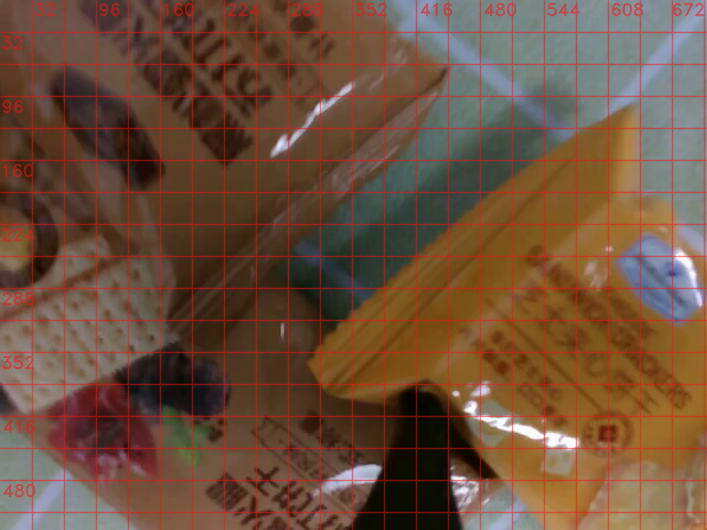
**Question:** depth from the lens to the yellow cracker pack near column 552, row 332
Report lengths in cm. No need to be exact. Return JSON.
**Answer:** {"estimate_cm": 11}

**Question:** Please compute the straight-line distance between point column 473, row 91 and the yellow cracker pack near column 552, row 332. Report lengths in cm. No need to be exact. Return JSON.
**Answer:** {"estimate_cm": 5}

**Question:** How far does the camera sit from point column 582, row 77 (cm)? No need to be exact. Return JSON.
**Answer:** {"estimate_cm": 13}

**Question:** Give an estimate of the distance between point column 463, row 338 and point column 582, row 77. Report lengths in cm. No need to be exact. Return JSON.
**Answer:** {"estimate_cm": 6}

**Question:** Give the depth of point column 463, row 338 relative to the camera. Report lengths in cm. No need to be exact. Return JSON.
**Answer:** {"estimate_cm": 11}

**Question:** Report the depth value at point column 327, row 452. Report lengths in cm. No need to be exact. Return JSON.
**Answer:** {"estimate_cm": 12}

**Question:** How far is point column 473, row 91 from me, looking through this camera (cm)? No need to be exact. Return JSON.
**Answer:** {"estimate_cm": 13}

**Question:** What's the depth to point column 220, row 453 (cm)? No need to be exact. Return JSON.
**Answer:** {"estimate_cm": 12}

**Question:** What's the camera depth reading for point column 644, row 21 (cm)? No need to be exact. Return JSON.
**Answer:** {"estimate_cm": 12}

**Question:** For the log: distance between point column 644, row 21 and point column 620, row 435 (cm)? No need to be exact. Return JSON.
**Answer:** {"estimate_cm": 8}

